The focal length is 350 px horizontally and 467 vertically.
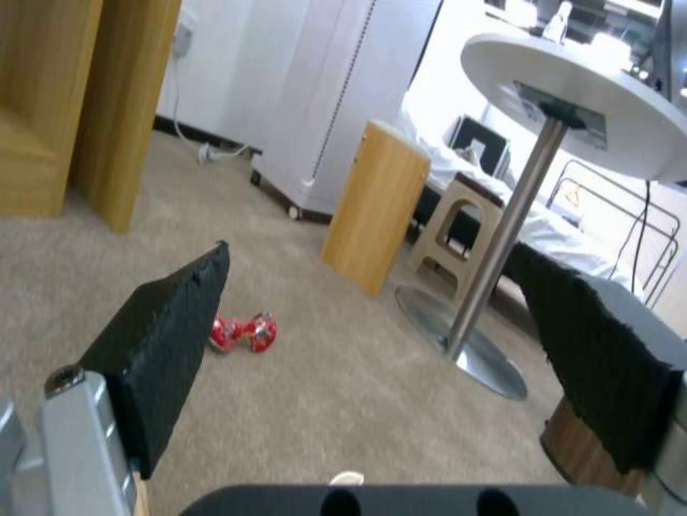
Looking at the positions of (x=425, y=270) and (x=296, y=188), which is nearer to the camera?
(x=296, y=188)

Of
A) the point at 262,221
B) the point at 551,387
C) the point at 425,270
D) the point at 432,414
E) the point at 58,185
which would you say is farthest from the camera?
the point at 425,270

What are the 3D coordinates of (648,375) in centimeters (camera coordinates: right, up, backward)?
(7.2, -2.1, -8.1)

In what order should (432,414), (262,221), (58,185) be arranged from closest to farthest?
(58,185), (432,414), (262,221)

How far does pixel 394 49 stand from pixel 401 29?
7.0 cm

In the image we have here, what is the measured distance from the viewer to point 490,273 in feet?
4.299

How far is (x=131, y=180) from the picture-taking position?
28.26 inches

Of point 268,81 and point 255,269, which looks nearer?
point 255,269

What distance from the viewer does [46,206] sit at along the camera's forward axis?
64.5 centimetres

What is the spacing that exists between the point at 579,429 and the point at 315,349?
73.5 cm

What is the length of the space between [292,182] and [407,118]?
1.332m

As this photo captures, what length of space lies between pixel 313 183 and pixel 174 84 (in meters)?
0.658

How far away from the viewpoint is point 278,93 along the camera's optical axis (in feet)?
6.377

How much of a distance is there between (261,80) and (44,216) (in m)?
1.341

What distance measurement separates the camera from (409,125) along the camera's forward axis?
250.1cm

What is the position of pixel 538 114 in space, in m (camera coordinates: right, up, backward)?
(0.747, 0.409, -1.328)

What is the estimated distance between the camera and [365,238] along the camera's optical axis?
125.1 cm

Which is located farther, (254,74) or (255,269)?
(254,74)

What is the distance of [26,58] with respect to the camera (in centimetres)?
66.8

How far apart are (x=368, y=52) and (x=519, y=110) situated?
0.642 metres

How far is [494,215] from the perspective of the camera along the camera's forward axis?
6.141 ft

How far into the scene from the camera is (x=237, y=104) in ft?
5.767

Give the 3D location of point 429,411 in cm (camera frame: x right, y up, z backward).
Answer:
(20.5, -28.2, -83.8)
